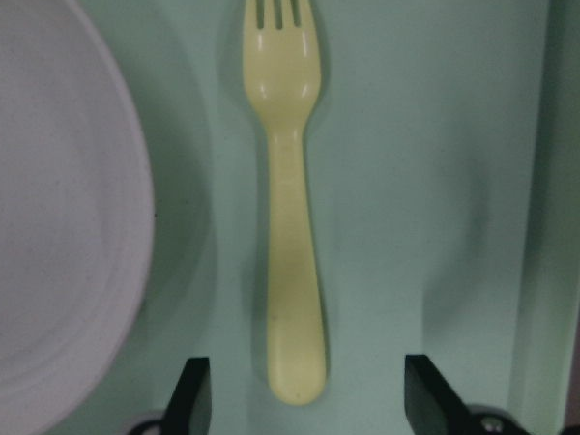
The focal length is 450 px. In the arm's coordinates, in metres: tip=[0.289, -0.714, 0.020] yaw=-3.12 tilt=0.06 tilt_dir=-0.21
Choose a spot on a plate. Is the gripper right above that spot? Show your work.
Plate: at (56, 185)
Spot straight below the gripper: (305, 365)
Error right in the image ≈ -0.091 m
Error up in the image ≈ 0.070 m
Image right, in the arm's axes = (cos(yaw), sin(yaw)) = (cos(-3.12), sin(-3.12)) = (-1.000, -0.022)
Image up, in the arm's axes = (-sin(yaw), cos(yaw)) = (0.022, -1.000)
Move = error right × image right + error up × image up = -0.091 × (-1.000, -0.022) + 0.070 × (0.022, -1.000) = (0.093, -0.068) m
Goal = tip + move = (0.289, -0.714) + (0.093, -0.068) = (0.382, -0.782) m
Length of the move = √(0.093² + (-0.068)²) = 0.115 m
Lined up (within 0.02 m)? 0.115 ≥ 0.02, so no
